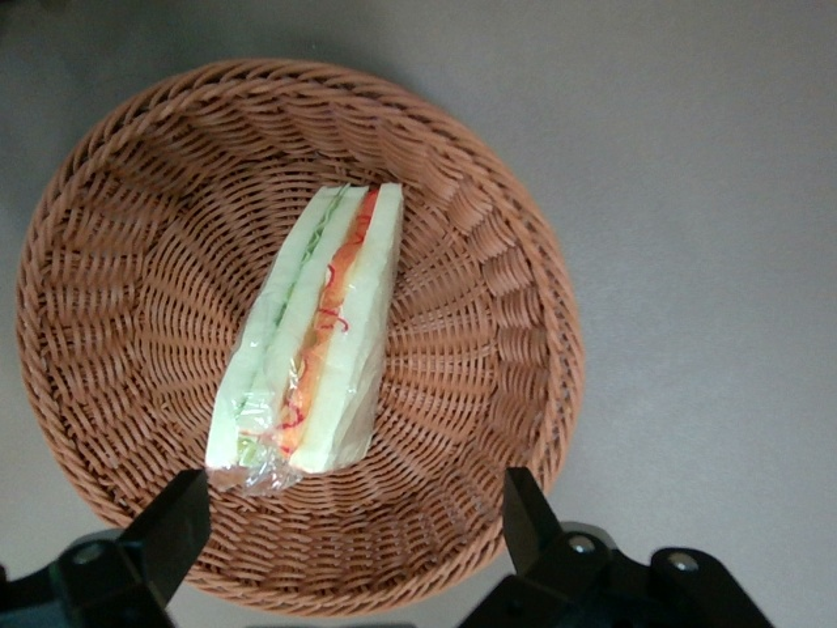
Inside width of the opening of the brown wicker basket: 27 cm
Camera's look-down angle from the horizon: 77°
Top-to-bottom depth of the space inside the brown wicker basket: 5 cm
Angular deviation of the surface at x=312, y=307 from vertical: 40°
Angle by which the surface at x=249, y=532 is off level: 53°
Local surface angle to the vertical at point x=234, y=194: 84°
